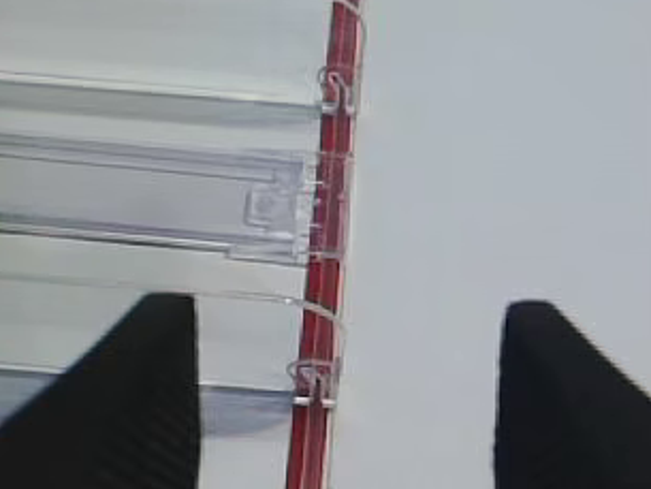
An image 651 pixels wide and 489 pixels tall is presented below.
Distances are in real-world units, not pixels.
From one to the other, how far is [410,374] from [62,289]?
0.107 metres

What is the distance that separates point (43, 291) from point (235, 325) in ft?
0.191

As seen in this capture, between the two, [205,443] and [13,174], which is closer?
[205,443]

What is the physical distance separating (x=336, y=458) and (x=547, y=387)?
0.205m

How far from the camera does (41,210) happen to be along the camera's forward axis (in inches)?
13.04

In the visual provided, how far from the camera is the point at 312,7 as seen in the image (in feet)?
1.253

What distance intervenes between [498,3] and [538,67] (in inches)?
1.31

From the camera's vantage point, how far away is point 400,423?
0.992 feet

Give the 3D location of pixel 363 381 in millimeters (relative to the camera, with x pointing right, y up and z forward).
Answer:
(11, -39, 308)

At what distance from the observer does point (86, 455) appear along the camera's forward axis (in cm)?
8.4

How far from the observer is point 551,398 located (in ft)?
0.314

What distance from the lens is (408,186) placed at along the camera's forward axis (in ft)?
1.126

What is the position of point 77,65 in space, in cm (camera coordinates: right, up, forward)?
(-8.6, 6.2, 36.2)

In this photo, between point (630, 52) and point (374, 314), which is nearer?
point (374, 314)

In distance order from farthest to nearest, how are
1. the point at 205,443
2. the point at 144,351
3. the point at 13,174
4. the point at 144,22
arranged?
the point at 144,22 > the point at 13,174 > the point at 205,443 > the point at 144,351

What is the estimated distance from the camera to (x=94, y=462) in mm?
83

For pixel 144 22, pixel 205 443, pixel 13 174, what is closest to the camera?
pixel 205 443

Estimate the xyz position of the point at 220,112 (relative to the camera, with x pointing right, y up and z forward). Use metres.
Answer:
(-0.036, 0.045, 0.355)

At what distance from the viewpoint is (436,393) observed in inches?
12.09

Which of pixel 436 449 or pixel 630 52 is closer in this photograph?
pixel 436 449

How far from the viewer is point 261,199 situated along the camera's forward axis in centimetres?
33.8

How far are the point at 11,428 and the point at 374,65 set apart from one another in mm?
294

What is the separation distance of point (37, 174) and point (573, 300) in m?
0.174
